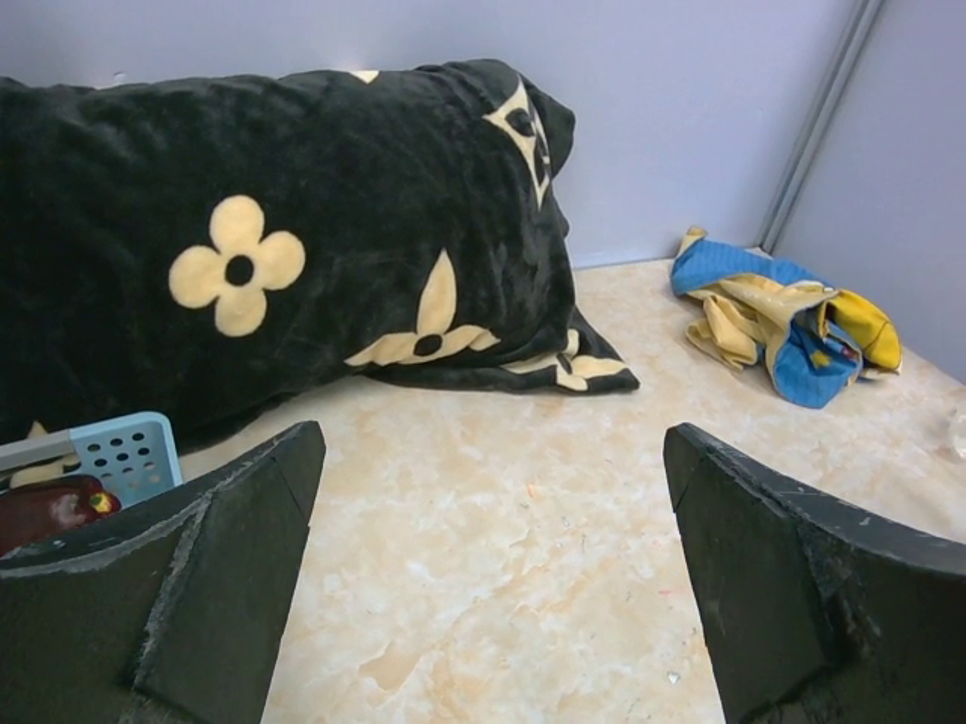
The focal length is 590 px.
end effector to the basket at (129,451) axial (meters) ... 0.154
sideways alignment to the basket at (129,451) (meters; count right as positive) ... -0.281
